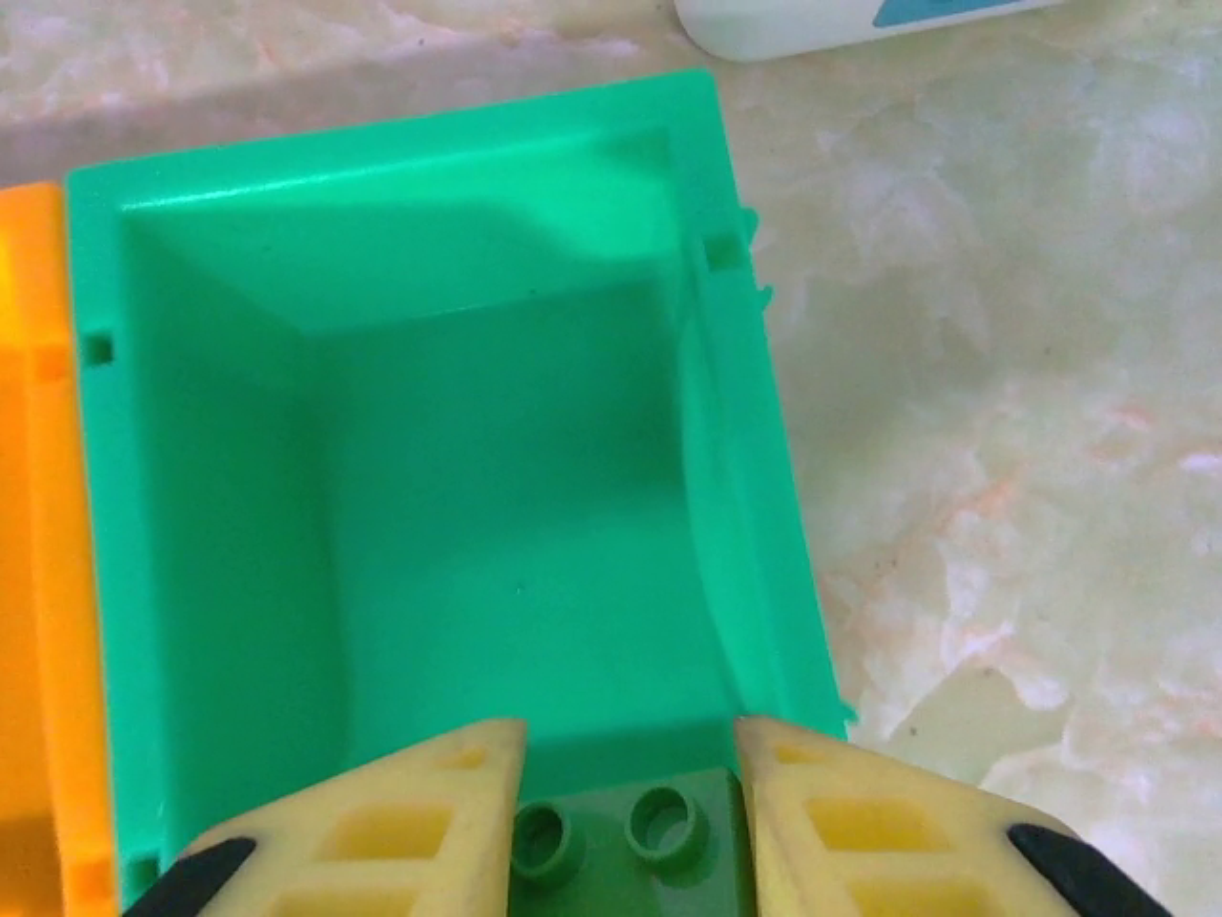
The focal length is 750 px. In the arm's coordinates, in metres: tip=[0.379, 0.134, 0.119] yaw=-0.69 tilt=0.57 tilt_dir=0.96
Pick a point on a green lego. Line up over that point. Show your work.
Green lego: at (621, 854)
Going straight down, the gripper lands at: (630, 751)
Gap right in the picture ≈ 0.000 m
Gap up in the picture ≈ -0.006 m
Picture right, in the arm's axes = (cos(yaw), sin(yaw)) = (cos(-0.69), sin(-0.69)) = (0.771, -0.637)
Picture up, in the arm's axes = (-sin(yaw), cos(yaw)) = (0.637, 0.771)
Move = gap right × picture right + gap up × picture up = 0.000 × (0.771, -0.637) + (-0.006) × (0.637, 0.771) = (-0.004, -0.005) m
Goal = tip + move = (0.379, 0.134) + (-0.004, -0.005) = (0.375, 0.129) m
Length of the move = √((-0.004)² + (-0.005)²) = 0.006 m
Lined up before the move (within 0.02 m)? 0.006 < 0.02, so yes
